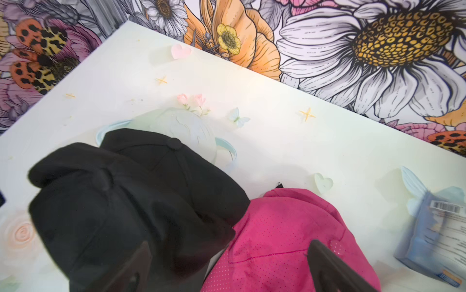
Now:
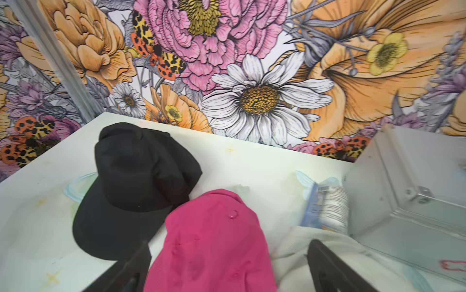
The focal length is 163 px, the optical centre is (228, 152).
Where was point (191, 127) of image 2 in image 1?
[250, 66]
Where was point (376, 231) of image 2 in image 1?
out of view
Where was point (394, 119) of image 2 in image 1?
out of view
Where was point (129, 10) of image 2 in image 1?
out of view
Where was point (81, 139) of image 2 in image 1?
[104, 63]
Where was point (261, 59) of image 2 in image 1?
out of view
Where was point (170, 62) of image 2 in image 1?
out of view
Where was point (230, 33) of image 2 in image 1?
out of view
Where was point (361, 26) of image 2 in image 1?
out of view
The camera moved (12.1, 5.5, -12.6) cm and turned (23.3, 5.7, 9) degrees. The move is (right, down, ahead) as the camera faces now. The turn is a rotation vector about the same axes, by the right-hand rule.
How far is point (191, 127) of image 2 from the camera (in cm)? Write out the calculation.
In image 1: (250, 66)
Lens distortion: small, but non-square pixels can throw off triangulation
Depth ≈ 56.5 cm
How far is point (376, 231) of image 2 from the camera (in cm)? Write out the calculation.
In image 1: out of view, so can't triangulate
Depth ≈ 26.9 cm
